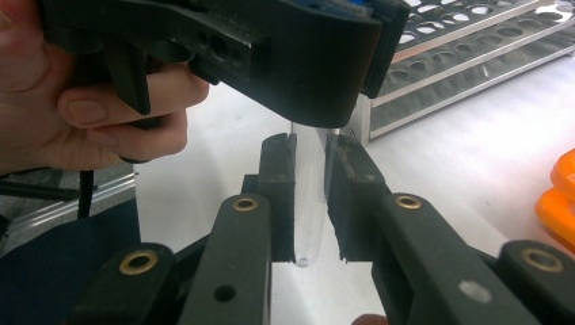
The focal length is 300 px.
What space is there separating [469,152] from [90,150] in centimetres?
25.0

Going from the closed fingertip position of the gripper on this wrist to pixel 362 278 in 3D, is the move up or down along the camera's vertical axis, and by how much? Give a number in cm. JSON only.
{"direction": "down", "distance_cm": 5.8}

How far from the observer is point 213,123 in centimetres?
28.9

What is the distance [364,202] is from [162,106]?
104 mm

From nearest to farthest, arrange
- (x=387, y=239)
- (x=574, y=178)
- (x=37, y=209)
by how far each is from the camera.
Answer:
(x=387, y=239) < (x=574, y=178) < (x=37, y=209)

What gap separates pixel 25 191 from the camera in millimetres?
1190

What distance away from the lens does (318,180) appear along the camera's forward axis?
85 mm

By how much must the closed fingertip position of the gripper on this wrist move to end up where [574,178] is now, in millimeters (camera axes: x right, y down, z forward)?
(124, 1, 24)

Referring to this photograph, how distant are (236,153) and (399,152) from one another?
5.21 inches

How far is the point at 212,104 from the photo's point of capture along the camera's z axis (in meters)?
0.314

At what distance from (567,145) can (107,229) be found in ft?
1.249

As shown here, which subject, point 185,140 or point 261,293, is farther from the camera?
point 185,140

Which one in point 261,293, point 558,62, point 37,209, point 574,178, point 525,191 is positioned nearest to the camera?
point 261,293

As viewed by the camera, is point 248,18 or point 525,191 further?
point 525,191

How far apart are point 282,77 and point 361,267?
0.137 m

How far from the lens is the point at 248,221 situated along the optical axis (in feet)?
0.222

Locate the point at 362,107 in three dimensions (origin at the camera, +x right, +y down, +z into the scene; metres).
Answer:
(0.054, -0.039, 0.210)

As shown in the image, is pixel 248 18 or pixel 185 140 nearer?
pixel 248 18

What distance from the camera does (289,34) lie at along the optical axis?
0.197 ft

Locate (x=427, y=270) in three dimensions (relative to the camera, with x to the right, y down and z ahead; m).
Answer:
(0.026, 0.020, 0.054)

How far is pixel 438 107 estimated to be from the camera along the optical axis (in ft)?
0.807

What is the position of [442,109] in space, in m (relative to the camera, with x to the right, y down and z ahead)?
(0.135, -0.046, 0.255)

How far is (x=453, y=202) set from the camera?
7.45 inches

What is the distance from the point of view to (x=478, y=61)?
0.761ft

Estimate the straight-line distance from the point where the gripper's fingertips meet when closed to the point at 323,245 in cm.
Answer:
8.2

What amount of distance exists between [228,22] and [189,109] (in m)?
0.262

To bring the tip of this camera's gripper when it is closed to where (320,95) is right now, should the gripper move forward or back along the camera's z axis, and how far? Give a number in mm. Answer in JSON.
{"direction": "back", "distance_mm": 50}
